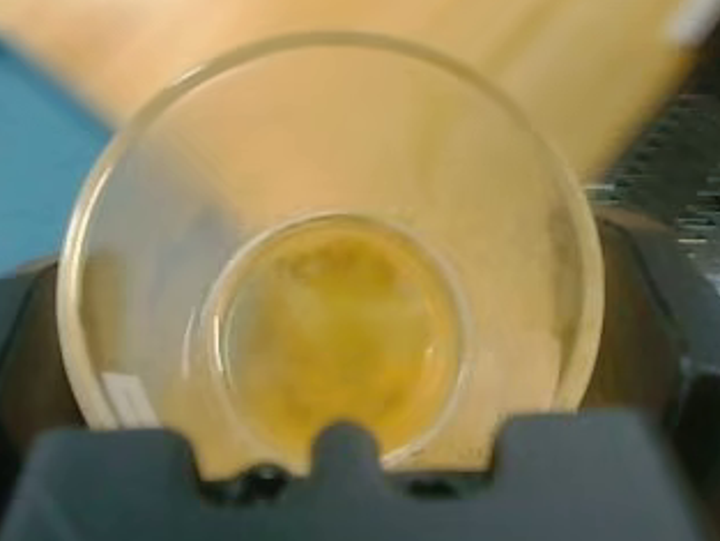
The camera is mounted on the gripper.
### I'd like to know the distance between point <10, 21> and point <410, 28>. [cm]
about 15.7 centimetres

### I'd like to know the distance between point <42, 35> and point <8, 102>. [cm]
about 3.1 centimetres

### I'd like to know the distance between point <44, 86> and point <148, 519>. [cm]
about 24.4 centimetres

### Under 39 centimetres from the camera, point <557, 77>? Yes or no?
yes

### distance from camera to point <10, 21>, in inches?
about 10.4 inches

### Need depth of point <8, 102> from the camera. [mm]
about 254 millimetres

